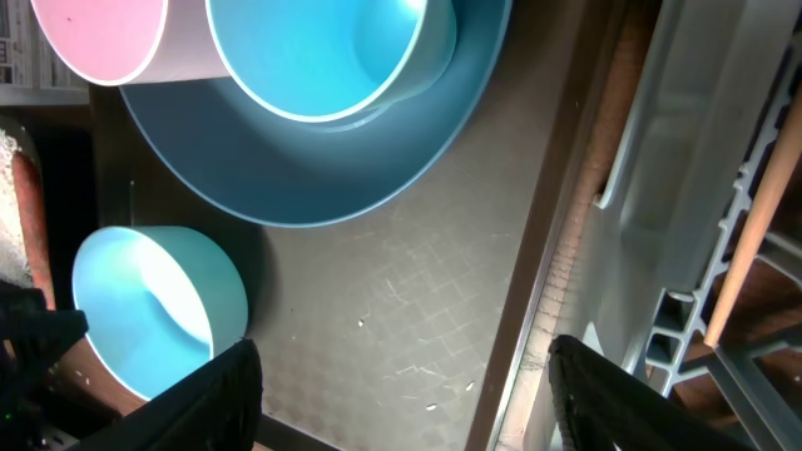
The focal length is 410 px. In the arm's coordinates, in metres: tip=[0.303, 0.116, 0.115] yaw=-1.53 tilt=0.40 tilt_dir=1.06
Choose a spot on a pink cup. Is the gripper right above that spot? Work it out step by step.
Pink cup: pixel (127, 41)
Where the gripper would land: (481, 241)
Offset right in the image ≈ -0.134 m
Offset up in the image ≈ 0.091 m
Image right, in the arm's axes = (cos(yaw), sin(yaw)) = (cos(-1.53), sin(-1.53)) = (0.041, -0.999)
Image up, in the arm's axes = (-sin(yaw), cos(yaw)) = (0.999, 0.041)
Move = offset right × image right + offset up × image up = -0.134 × (0.041, -0.999) + 0.091 × (0.999, 0.041) = (0.085, 0.138) m
New position = tip + move = (0.303, 0.116) + (0.085, 0.138) = (0.388, 0.254) m
Distance to move = √(0.085² + 0.138²) = 0.162 m
Lined up (within 0.02 m)? 0.162 ≥ 0.02, so no
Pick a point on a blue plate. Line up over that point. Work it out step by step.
Blue plate: pixel (293, 174)
Where the gripper would land: (481, 241)
Offset right in the image ≈ -0.099 m
Offset up in the image ≈ 0.032 m
Image right, in the arm's axes = (cos(yaw), sin(yaw)) = (cos(-1.53), sin(-1.53)) = (0.041, -0.999)
Image up, in the arm's axes = (-sin(yaw), cos(yaw)) = (0.999, 0.041)
Move = offset right × image right + offset up × image up = -0.099 × (0.041, -0.999) + 0.032 × (0.999, 0.041) = (0.028, 0.100) m
New position = tip + move = (0.303, 0.116) + (0.028, 0.100) = (0.331, 0.216) m
Distance to move = √(0.028² + 0.100²) = 0.104 m
Already lined up (within 0.02 m)? 0.104 ≥ 0.02, so no
